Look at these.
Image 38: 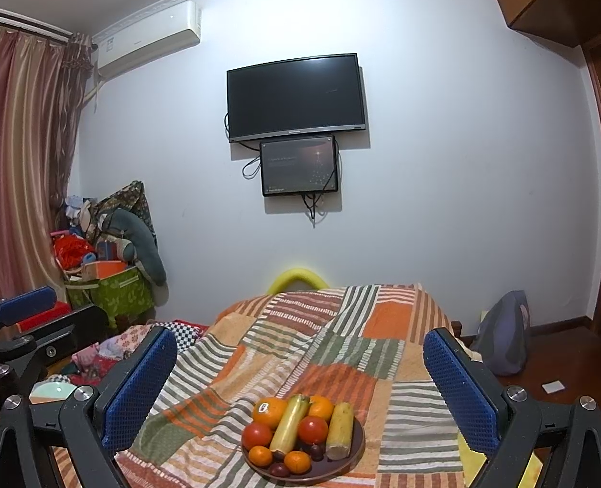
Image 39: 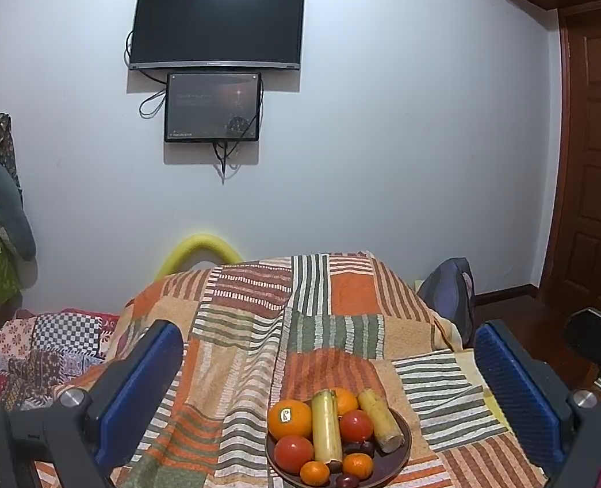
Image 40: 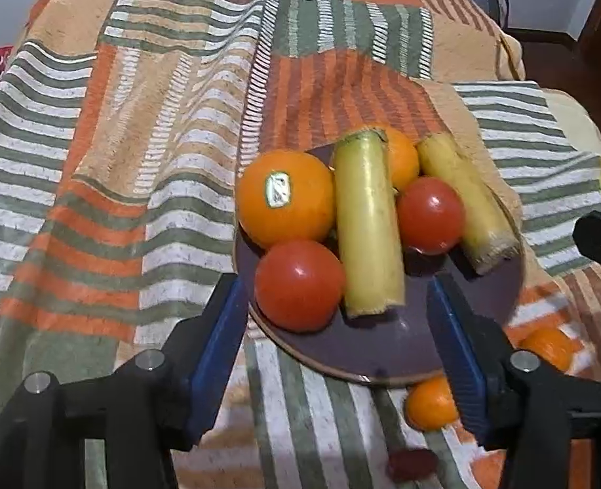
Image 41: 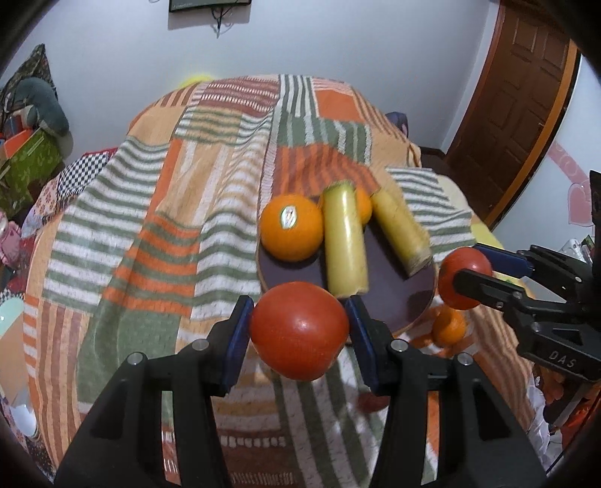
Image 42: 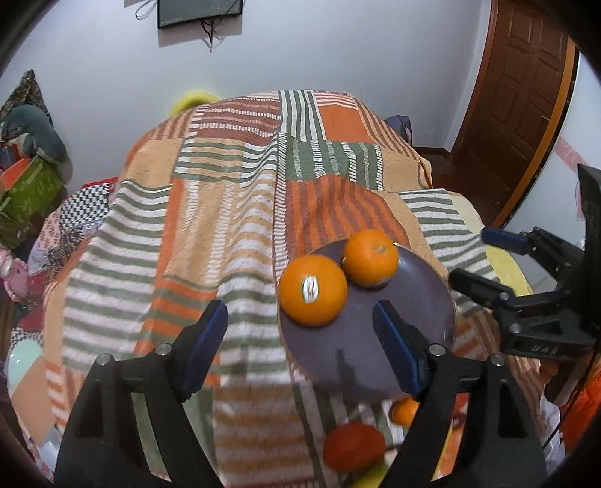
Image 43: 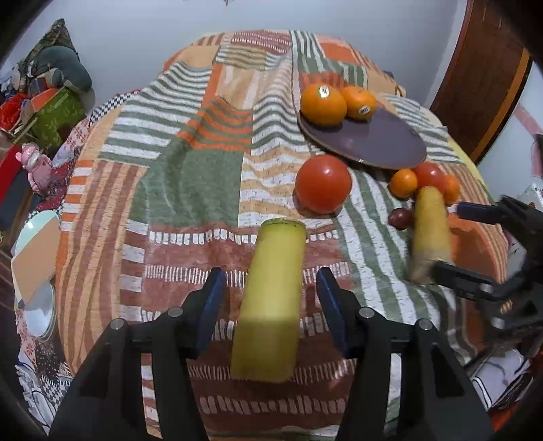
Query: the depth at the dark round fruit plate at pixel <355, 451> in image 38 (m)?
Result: 0.34m.
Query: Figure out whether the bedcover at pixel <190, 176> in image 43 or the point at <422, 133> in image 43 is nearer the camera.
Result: The bedcover at pixel <190, 176> in image 43.
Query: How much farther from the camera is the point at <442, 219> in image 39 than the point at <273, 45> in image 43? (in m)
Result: 1.34m.
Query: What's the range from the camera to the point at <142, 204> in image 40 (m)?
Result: 0.28m.
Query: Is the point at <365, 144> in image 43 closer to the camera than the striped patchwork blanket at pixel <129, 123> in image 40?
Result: Yes.
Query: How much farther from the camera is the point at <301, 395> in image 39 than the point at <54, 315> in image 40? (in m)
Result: 0.31m.
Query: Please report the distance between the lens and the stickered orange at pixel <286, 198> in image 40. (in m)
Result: 0.22m.
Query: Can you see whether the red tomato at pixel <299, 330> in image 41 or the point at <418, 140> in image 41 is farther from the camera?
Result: The point at <418, 140> in image 41.
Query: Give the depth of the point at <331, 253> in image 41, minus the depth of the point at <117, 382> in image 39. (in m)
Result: 0.12m.
